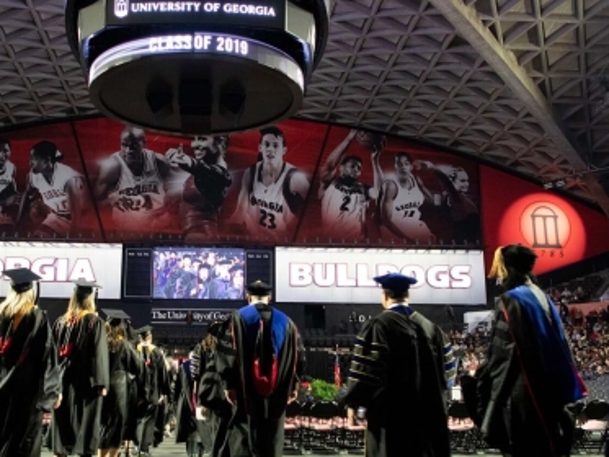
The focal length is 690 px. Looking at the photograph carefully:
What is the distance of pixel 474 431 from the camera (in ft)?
37.7

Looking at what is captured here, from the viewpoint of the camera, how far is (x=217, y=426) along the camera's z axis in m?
5.79

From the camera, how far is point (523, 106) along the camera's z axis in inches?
1067

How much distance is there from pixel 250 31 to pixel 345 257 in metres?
22.3

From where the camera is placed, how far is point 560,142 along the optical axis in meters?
27.1

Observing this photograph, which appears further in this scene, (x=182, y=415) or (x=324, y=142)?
(x=324, y=142)

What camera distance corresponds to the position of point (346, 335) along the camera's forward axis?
88.2ft

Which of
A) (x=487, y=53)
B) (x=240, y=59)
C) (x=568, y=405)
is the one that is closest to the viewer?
(x=568, y=405)

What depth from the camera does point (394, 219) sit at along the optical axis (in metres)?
29.7

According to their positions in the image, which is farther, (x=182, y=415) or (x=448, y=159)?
(x=448, y=159)

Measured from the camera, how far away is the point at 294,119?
30.1 metres

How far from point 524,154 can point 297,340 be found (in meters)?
26.1

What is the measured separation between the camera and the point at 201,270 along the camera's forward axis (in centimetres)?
2704

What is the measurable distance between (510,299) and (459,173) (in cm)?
2728

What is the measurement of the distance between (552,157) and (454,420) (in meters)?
20.6

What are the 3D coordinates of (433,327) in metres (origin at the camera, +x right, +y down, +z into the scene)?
(0.98, 0.76, 5.47)

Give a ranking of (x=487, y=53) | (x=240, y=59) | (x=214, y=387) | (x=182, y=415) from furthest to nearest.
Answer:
1. (x=487, y=53)
2. (x=182, y=415)
3. (x=240, y=59)
4. (x=214, y=387)

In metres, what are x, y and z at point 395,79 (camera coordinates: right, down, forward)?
(3.41, -5.66, 26.73)

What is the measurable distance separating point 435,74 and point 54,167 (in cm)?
1586

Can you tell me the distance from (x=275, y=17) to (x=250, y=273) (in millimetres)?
20754

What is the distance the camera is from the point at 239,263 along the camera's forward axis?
27192 millimetres

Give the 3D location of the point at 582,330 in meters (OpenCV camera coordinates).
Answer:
(10.04, 3.73, 26.54)
